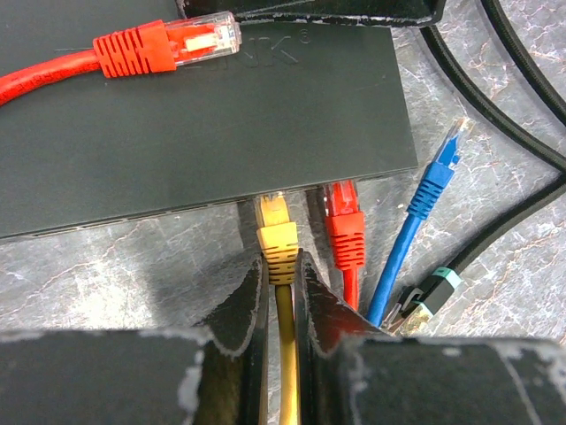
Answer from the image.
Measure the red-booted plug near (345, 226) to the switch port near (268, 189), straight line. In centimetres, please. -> 3.5 cm
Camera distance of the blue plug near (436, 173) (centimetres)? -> 14.9 cm
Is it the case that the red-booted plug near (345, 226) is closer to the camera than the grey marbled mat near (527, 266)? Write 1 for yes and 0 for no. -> 1
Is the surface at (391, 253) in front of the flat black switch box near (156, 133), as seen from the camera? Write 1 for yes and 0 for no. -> 0
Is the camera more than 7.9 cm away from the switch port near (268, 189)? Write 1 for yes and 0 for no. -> 1
